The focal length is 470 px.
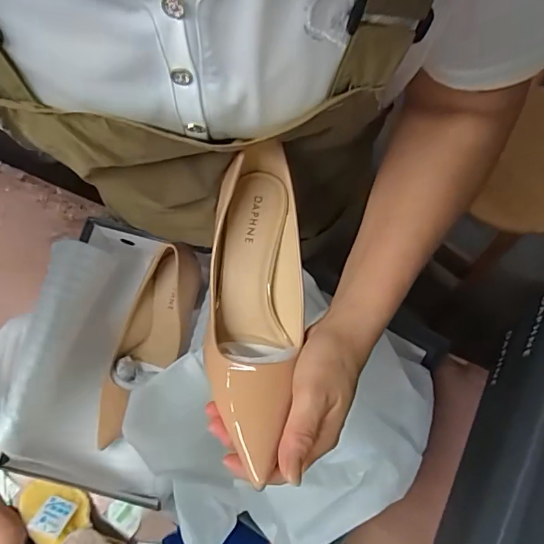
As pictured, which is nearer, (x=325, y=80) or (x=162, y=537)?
(x=325, y=80)

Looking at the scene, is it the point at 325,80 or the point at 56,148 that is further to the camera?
the point at 56,148

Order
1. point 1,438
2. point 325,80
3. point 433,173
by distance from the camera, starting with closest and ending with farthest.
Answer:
point 325,80 → point 433,173 → point 1,438

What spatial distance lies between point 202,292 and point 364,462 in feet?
0.82

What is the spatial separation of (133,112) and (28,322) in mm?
387

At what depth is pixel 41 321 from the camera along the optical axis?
1.659 feet

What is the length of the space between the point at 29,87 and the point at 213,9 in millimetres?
114

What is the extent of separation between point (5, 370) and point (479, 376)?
0.57 meters

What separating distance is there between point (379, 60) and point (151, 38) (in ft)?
0.40

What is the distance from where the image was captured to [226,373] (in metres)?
0.34

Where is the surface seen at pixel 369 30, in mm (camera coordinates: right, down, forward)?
(50, -123, 253)

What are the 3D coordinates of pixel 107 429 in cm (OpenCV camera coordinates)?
(-19.7, 18.8, 54.1)

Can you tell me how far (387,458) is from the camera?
16.92 inches

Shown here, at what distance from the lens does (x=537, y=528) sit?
335mm

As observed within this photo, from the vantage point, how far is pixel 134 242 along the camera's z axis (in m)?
0.60

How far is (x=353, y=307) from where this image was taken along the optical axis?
0.35m

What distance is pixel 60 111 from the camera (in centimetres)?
27.9

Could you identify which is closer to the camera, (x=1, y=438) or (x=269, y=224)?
(x=269, y=224)

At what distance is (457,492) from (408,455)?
0.413 ft

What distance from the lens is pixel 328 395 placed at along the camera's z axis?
0.991ft

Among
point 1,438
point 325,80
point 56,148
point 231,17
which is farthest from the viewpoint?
point 1,438

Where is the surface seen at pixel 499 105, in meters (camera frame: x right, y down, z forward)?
(0.156, -0.113, 0.339)

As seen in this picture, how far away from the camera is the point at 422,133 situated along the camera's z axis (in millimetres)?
367
